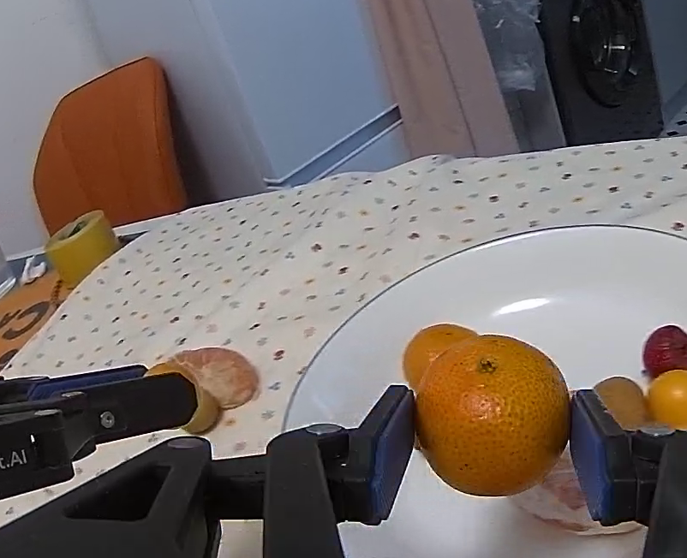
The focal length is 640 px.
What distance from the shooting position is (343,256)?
46.6 centimetres

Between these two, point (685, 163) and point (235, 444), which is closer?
point (235, 444)

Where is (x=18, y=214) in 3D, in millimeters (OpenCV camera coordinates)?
(-772, -136, 1353)

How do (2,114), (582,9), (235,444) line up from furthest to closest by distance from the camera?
(582,9)
(2,114)
(235,444)

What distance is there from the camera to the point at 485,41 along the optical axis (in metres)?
1.276

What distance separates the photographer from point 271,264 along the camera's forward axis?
18.91 inches

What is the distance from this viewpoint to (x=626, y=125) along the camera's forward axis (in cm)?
180.6

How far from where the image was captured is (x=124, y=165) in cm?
124.5

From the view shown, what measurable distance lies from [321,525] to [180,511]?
0.019m

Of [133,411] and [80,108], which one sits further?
[80,108]

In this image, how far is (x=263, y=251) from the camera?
1.737 feet

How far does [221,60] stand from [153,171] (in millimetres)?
251

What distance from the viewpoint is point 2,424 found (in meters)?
0.145

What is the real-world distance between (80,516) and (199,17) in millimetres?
1090

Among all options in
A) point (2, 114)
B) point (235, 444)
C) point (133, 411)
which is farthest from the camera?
point (2, 114)

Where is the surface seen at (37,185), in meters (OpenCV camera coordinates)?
(-0.718, -0.200, 1.345)

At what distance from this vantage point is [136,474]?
3.52 inches

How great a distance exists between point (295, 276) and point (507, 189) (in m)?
0.167

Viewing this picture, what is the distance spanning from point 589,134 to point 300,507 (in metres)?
1.821

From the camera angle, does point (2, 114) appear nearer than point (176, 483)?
No

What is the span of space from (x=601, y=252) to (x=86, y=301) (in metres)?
0.452

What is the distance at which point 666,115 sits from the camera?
2.015 metres

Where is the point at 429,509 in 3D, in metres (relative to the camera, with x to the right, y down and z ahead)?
(0.031, 0.092, 0.242)
